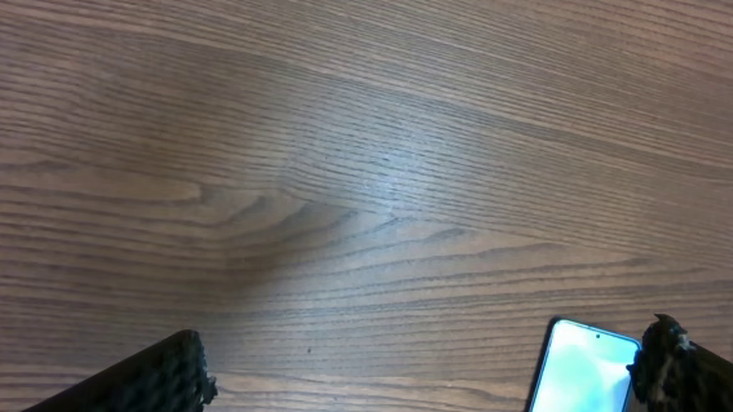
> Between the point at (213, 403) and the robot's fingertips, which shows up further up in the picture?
The robot's fingertips.
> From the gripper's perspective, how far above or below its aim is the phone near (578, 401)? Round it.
Down 0.23 m.
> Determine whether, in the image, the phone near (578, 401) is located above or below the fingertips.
Below.
